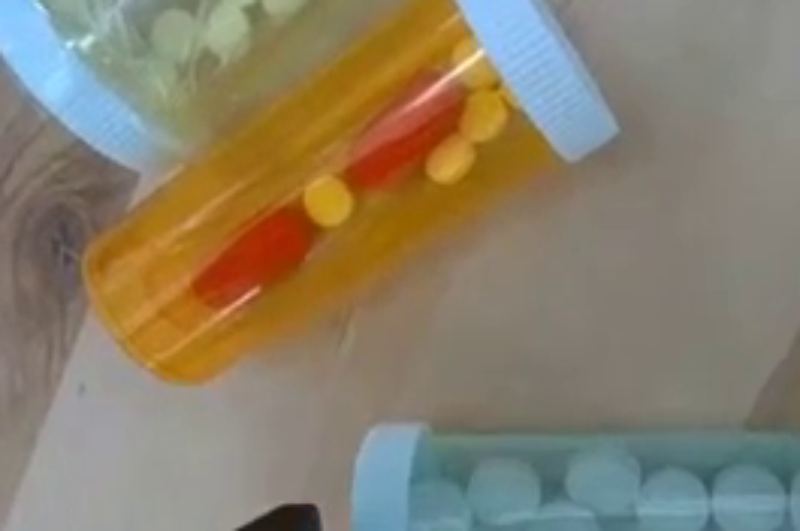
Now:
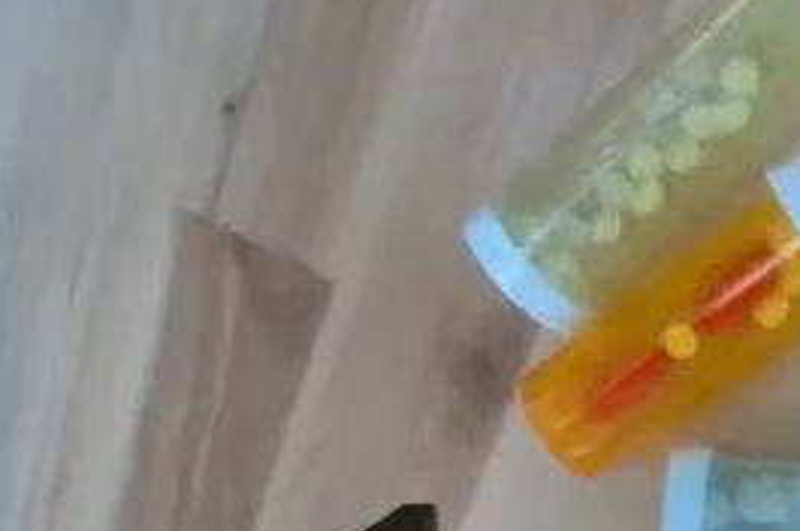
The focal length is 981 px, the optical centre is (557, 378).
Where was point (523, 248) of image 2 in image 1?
[76, 41]
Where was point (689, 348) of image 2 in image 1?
[339, 211]
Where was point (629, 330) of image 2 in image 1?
[249, 178]
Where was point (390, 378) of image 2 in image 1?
out of view
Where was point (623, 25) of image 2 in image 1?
out of view
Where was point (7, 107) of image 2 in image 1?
out of view
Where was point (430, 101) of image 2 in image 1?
out of view
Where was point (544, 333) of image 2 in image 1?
[145, 182]
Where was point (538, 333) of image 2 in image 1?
[137, 182]
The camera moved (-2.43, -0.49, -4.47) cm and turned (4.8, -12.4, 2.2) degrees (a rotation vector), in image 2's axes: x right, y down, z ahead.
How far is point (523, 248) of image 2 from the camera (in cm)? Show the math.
In image 1: (76, 41)
Lens distortion: small
Without the rotation = (76, 41) rotated by (-4.8, 12.4, -2.2) degrees = (316, 165)
Disparity in x = 316 - 523 = -207 px
Pixels from centre = 316 - 557 = -241 px
Depth = (focal length * move right - pixels from centre * move ahead) / disparity = (981 * (-2.43) - (-241) * (-4.47)) / (-207) = (-2383.83 - 1077.27) / (-207) = -3461.1 / (-207) = 16.7 cm
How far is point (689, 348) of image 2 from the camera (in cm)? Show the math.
In image 1: (339, 211)
Lens distortion: small
Without the rotation = (339, 211) rotated by (-4.8, 12.4, -2.2) degrees = (552, 302)
Disparity in x = 552 - 689 = -137 px
Pixels from centre = 552 - 557 = -5 px
Depth = (focal length * move right - pixels from centre * move ahead) / disparity = (981 * (-2.43) - (-5) * (-4.47)) / (-137) = (-2383.83 - 22.35) / (-137) = -2406.18 / (-137) = 17.6 cm
